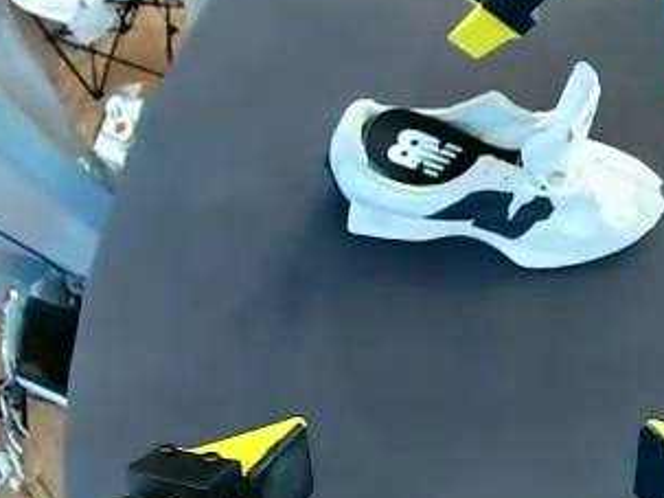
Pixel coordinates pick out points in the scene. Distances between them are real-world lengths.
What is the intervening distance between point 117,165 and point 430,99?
84.6 centimetres

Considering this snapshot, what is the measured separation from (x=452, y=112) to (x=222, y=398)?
1.007 ft

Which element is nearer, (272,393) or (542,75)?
(272,393)

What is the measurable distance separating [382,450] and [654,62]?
0.524 meters

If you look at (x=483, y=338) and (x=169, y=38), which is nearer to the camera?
(x=483, y=338)

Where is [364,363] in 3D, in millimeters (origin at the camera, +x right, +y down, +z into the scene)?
(25, 94, 377)

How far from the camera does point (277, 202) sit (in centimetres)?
44.1

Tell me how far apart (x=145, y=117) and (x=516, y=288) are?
1.505 feet

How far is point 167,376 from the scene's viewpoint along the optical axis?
16.05 inches

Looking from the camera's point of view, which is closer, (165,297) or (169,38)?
(165,297)

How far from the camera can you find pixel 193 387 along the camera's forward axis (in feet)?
1.309

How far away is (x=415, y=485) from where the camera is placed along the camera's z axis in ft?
1.101

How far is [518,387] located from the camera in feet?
1.126

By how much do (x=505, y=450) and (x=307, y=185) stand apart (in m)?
0.296

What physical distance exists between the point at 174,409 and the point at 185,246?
0.153m

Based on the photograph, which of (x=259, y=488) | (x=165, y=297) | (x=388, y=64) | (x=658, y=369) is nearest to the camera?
(x=259, y=488)

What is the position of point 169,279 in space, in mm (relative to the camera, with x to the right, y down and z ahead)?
(-163, 28, 438)

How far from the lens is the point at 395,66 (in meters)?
0.472

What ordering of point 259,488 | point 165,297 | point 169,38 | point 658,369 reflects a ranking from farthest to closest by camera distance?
point 169,38
point 165,297
point 658,369
point 259,488

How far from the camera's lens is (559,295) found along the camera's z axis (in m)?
0.360

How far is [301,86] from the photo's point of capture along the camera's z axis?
1.588 ft

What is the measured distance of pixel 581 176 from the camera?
30.2cm

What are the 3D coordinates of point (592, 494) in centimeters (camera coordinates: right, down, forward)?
(20.2, 20.9, 29.9)
